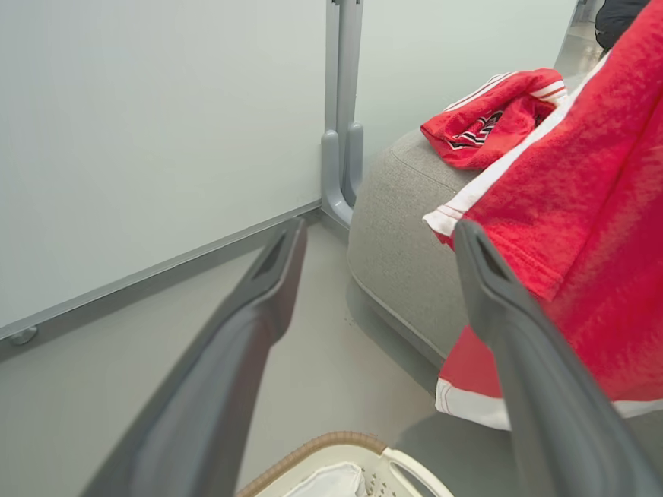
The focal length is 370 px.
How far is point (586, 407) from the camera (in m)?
0.06
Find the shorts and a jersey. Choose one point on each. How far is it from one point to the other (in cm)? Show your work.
Shorts: pixel (650, 232), depth ≈ 21.3 cm
Jersey: pixel (492, 112), depth ≈ 44.8 cm
Gap in the image plane ≈ 15.1 cm
Depth gap = 44.8 − 21.3 = 23.5 cm
Straight-line distance = √(gap in the image plane² + depth gap²) = √(15.1² + 23.5²) = 27.9 cm
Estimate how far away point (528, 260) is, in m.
0.24
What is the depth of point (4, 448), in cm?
45.7
